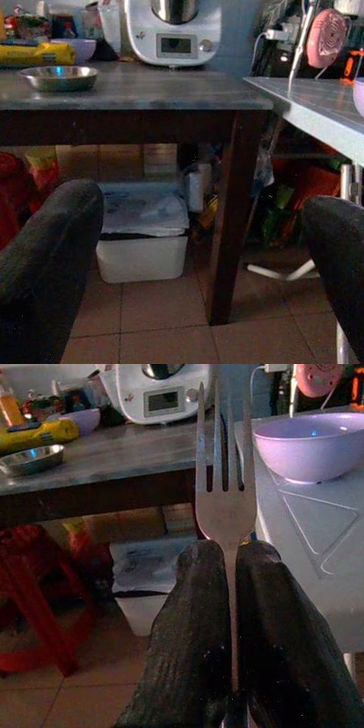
> Checking: how far is the silver metal fork at (226, 516) from the pale lilac round bowl at (317, 444)?
1. 43 centimetres
2. 24 centimetres
2
> Checking: how far is the point at (65, 637) from the point at (337, 582)?
1. 214 centimetres
2. 49 centimetres
3. 24 centimetres
4. 103 centimetres
4
> Checking: how far is the point at (358, 525) from the point at (140, 393)?
1. 81 centimetres
2. 155 centimetres
3. 295 centimetres
4. 43 centimetres
1
> Checking: how far is the point at (336, 654) from the point at (281, 585)?
1. 2 centimetres
2. 3 centimetres
3. 5 centimetres
1
> depth of the point at (358, 525)
1. 48 centimetres
2. 27 centimetres
3. 86 centimetres
2
> So how far away from us is the silver metal fork at (226, 516) in this picture?
1. 22 centimetres
2. 8 centimetres
3. 15 centimetres
4. 11 centimetres
4
